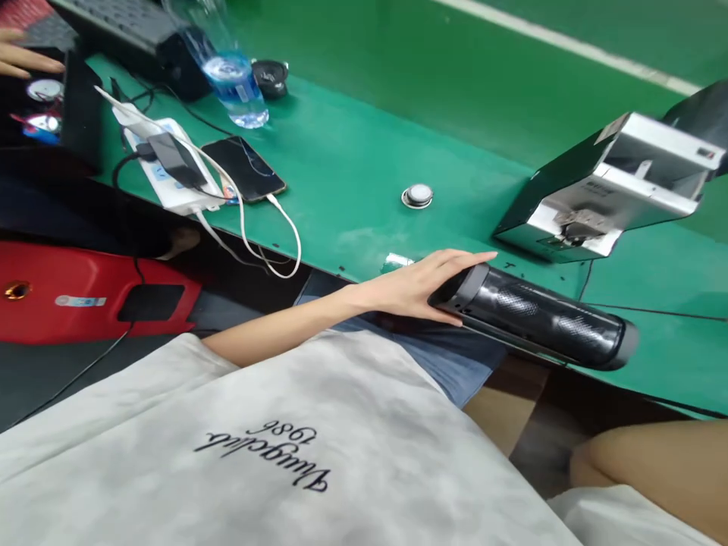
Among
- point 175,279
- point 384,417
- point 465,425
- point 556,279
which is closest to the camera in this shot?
point 384,417

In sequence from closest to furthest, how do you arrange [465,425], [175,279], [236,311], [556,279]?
[465,425], [556,279], [175,279], [236,311]

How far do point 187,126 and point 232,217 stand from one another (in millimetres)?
233

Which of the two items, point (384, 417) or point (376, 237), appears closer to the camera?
point (384, 417)

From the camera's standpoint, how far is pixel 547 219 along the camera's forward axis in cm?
32.7

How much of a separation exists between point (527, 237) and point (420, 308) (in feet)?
0.720

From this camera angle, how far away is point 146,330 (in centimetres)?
81.8

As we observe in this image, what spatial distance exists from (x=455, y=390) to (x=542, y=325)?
31.5 centimetres

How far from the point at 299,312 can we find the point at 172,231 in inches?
38.50

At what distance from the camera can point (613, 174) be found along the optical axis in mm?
264

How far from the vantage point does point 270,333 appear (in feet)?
1.080

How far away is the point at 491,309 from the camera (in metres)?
0.285

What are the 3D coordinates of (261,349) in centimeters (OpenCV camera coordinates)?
(-13.9, 13.8, 32.3)

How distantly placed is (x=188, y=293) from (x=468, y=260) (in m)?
1.079

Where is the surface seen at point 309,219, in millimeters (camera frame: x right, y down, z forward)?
(-88, -115, 385)

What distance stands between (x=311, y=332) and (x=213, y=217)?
0.924ft

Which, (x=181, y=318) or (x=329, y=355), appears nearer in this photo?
(x=329, y=355)

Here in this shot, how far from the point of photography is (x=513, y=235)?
372mm

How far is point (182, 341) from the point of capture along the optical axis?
0.286 metres

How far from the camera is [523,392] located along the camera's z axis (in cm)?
74.9

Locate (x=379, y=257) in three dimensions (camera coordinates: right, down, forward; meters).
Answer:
(0.024, -0.033, 0.379)

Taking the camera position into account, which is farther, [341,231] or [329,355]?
[341,231]

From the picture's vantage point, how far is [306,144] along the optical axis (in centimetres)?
40.6
